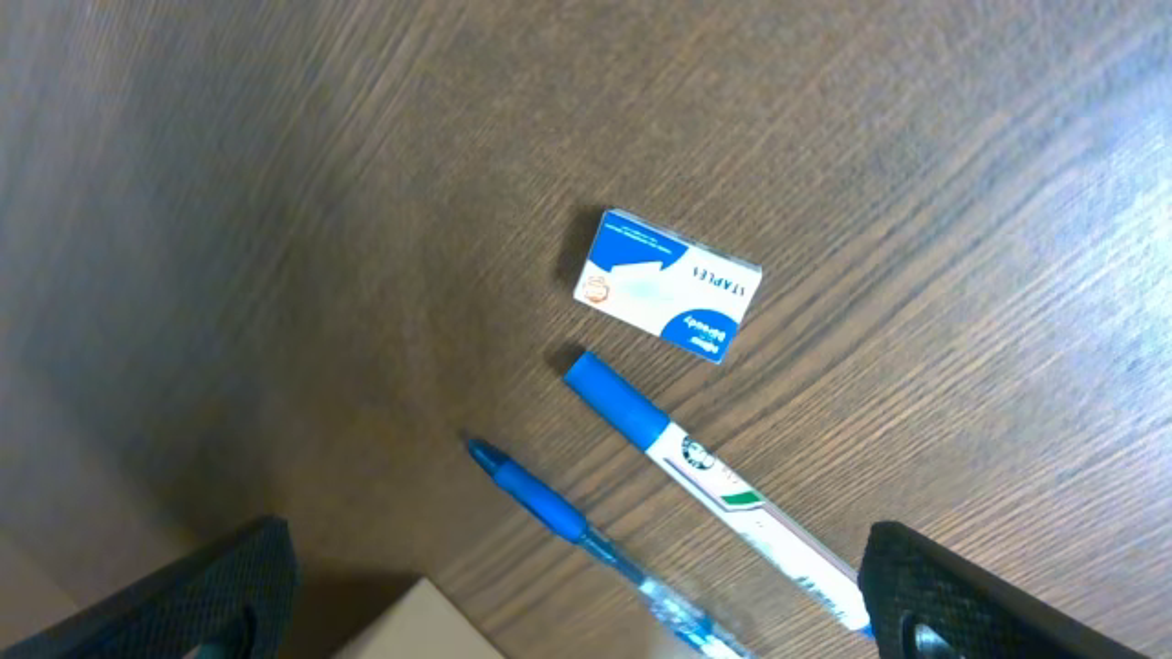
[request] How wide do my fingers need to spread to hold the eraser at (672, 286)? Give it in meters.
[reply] 0.031 meters
